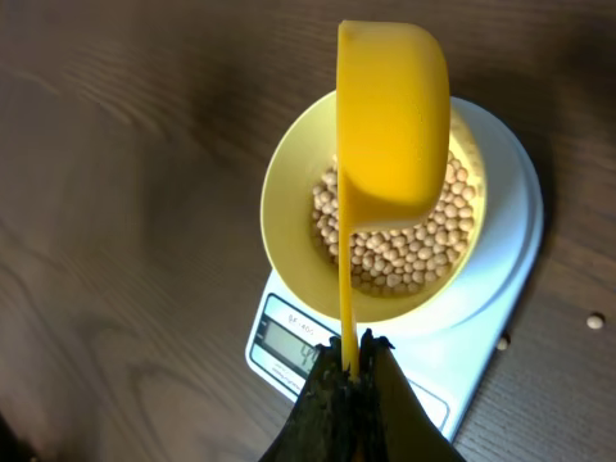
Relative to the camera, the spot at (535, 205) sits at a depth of 8.2 in.
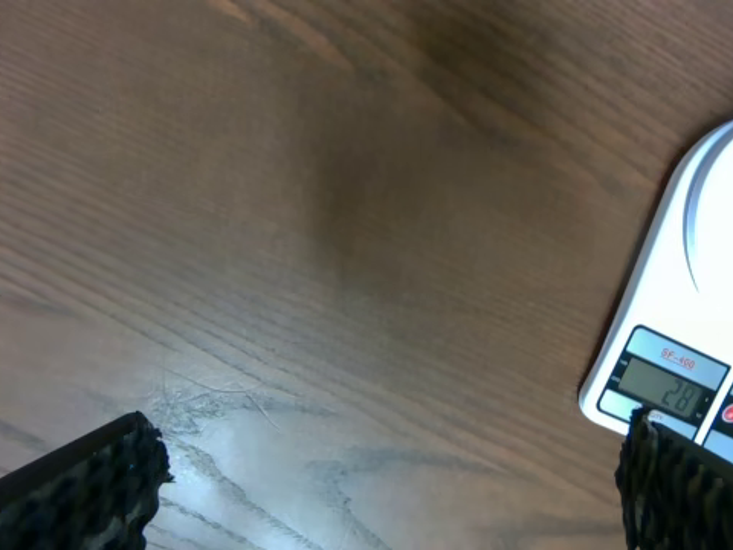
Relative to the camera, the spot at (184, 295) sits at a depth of 10.7 in.
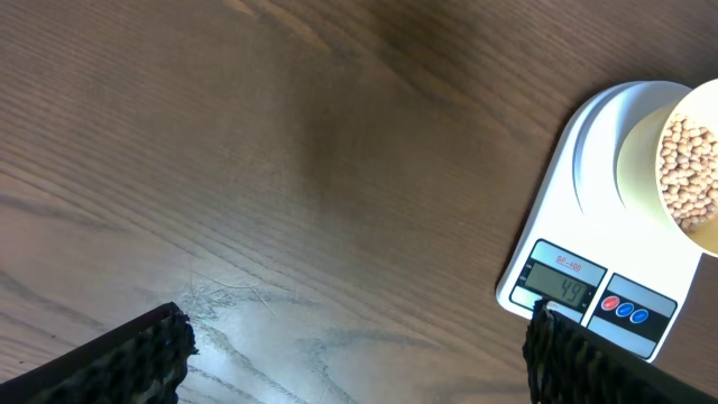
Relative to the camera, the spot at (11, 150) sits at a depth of 9.7 in.
